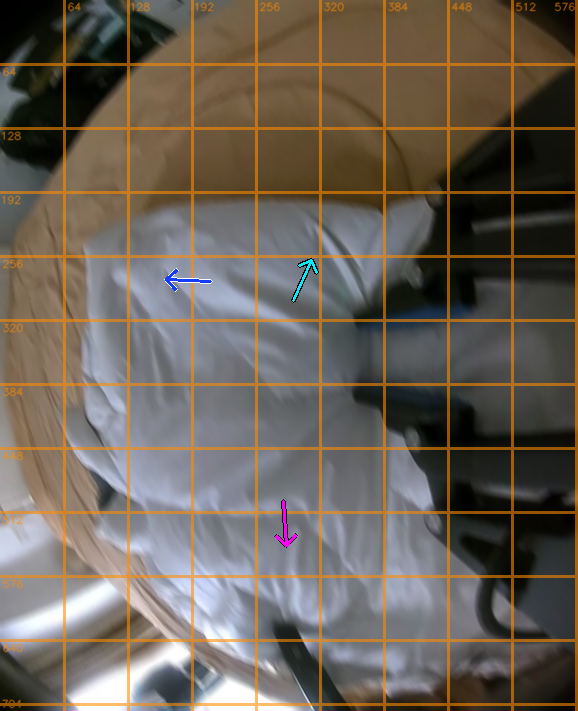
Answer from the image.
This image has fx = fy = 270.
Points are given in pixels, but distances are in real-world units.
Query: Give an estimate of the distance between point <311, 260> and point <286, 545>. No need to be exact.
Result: Roughly 15 centimeters in a straight line.
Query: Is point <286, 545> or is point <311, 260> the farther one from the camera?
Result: Point <286, 545> is farther.
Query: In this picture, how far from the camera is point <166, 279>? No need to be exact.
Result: Roughly 12 centimeters from the viewpoint.
